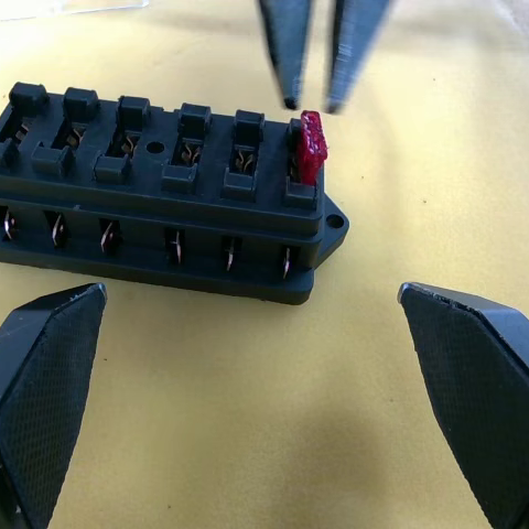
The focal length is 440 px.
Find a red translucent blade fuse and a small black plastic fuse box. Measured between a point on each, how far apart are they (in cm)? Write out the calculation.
Red translucent blade fuse: at (312, 149), depth ≈ 10.9 cm
Small black plastic fuse box: at (186, 197), depth ≈ 11.1 cm
Offset in the image plane ≈ 3.4 cm
Depth offset = 11.1 - 10.9 = 0.2 cm
Total distance = √(offset in the image plane² + depth offset²) = √(3.4² + 0.2²) = 3.4 cm
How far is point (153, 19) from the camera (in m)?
0.201
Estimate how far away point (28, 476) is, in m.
0.063
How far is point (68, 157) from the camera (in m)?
0.114
